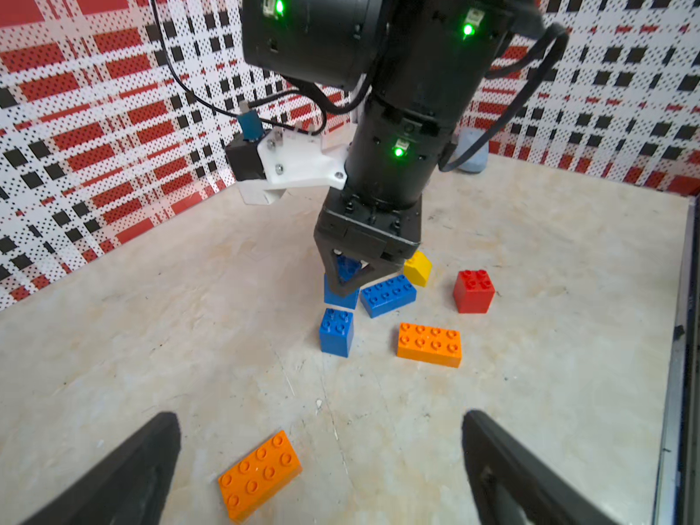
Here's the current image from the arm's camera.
(1) As a diptych made by cutting this image in two, which panel shows the red cube seen at (474,287), left or right? Format: JSON
Solution: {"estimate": "right"}
(2) If this image were mirrored left-to-right, would the blue brick seen at (390,294) then be to the left or right of the orange brick seen at (261,474)? Format: JSON
Solution: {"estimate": "left"}
(3) If paper is unrolled rightward across the image from beyond both, which of the blue brick seen at (390,294) or the orange brick seen at (261,474) vanishes under it first? Format: JSON
Solution: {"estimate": "the orange brick"}
(4) From the viewpoint of someone looking out from the camera, is the red cube seen at (474,287) on their right or left? Format: JSON
Solution: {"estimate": "right"}
